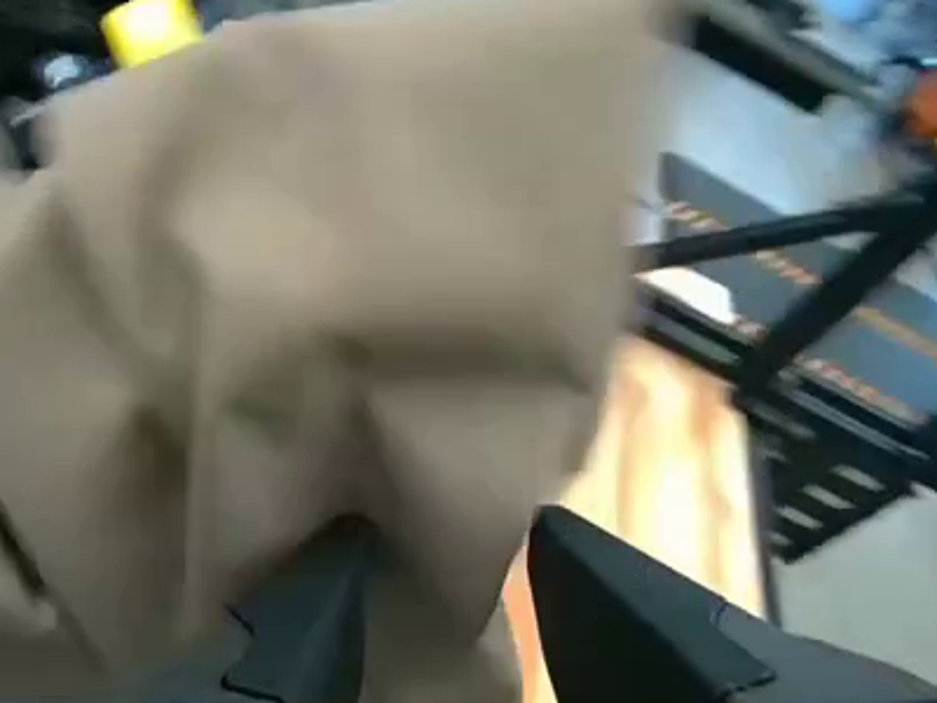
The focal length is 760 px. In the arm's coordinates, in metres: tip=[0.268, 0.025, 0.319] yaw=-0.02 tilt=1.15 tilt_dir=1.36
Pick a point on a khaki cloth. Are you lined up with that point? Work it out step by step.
Khaki cloth: pixel (279, 336)
Going straight down, the gripper lands at: (449, 545)
Offset right in the image ≈ -0.033 m
Offset up in the image ≈ 0.007 m
Image right, in the arm's axes = (cos(yaw), sin(yaw)) = (cos(-0.02), sin(-0.02)) = (1.000, -0.020)
Image up, in the arm's axes = (-sin(yaw), cos(yaw)) = (0.020, 1.000)
Move = offset right × image right + offset up × image up = -0.033 × (1.000, -0.020) + 0.007 × (0.020, 1.000) = (-0.033, 0.008) m
Target = tip + move = (0.268, 0.025) + (-0.033, 0.008) = (0.235, 0.033) m
Length of the move = √((-0.033)² + 0.008²) = 0.034 m
Lined up (within 0.02 m)? 0.034 ≥ 0.02, so no
